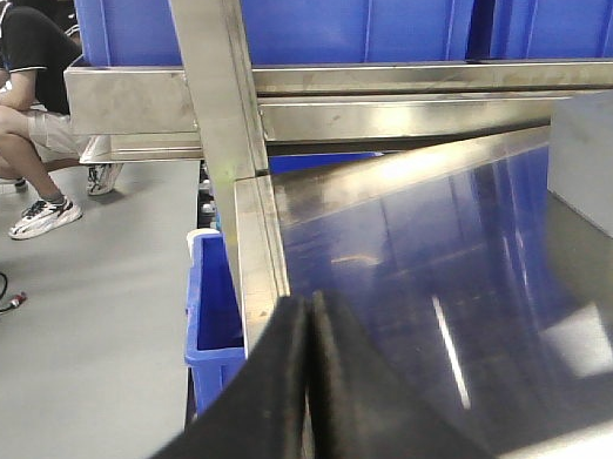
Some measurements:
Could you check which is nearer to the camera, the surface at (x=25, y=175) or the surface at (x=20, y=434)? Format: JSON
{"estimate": "surface at (x=20, y=434)"}
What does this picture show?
A shiny metal surface and frame with blue parts stand on a grey floor, with a person in a black top and light shorts partly visible at the upper left and a blurry dark object in the foreground.
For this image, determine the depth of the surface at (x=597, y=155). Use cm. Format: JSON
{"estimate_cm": 42.0}
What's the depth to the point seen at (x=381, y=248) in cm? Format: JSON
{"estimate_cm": 44.9}
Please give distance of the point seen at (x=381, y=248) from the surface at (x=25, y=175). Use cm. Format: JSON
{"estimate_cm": 214.8}
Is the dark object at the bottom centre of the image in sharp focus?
No, it's blurry.
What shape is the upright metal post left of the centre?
It is long, straight and narrow with flat sides.
